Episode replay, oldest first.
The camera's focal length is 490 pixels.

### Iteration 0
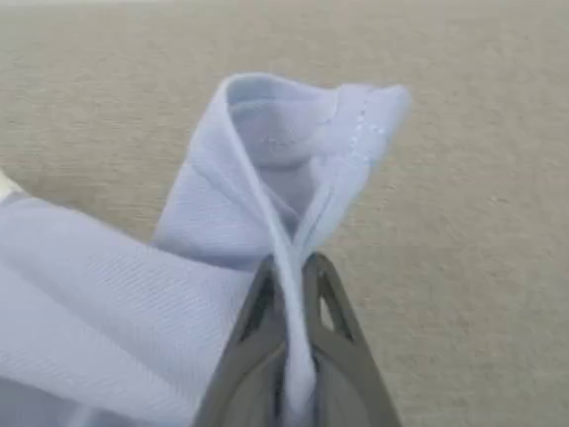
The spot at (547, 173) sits 27.5 cm from the camera.

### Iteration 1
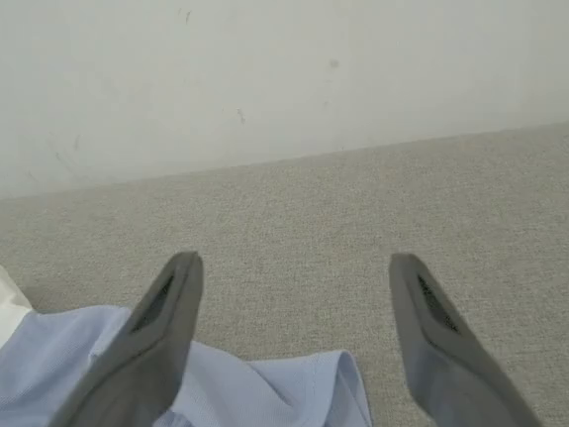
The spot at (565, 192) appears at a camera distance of 34.5 cm.
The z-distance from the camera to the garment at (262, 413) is 22.7 cm.
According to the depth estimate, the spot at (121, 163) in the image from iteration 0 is 29.1 cm from the camera.
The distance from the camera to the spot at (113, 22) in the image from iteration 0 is 38.2 cm.
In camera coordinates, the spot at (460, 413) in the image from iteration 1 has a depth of 7.7 cm.
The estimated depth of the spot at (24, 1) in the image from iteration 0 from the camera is 53.1 cm.
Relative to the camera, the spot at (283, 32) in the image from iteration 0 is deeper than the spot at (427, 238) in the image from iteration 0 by 10.4 cm.
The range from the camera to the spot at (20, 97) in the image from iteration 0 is 33.1 cm.
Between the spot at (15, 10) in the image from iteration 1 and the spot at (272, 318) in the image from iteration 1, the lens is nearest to the spot at (272, 318) in the image from iteration 1.
